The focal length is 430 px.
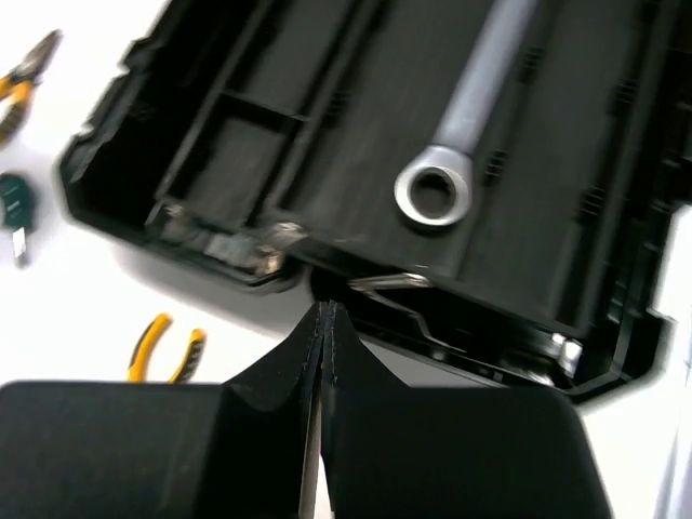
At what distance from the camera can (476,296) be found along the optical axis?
0.19m

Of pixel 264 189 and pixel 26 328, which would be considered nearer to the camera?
pixel 264 189

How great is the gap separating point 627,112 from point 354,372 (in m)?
0.23

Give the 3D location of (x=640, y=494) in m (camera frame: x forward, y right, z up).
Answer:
(0.365, 0.256, -0.199)

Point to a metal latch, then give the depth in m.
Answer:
(383, 283), 0.226 m

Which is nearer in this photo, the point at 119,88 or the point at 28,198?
the point at 119,88

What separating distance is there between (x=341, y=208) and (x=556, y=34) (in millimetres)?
167

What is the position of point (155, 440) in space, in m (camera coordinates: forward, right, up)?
(0.031, -0.014, -0.013)

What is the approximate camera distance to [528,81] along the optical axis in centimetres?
23.9

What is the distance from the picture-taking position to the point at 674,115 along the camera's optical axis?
26.8 cm

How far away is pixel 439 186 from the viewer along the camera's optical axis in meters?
0.22

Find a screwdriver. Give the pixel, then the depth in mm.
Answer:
[13,205], 428 mm

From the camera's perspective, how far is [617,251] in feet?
0.85

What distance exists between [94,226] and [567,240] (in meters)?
0.34

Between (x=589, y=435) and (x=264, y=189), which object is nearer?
(x=264, y=189)

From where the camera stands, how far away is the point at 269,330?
1.349ft

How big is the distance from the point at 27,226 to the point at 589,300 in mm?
513

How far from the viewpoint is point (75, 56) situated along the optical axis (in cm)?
49.8

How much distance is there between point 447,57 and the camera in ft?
0.80
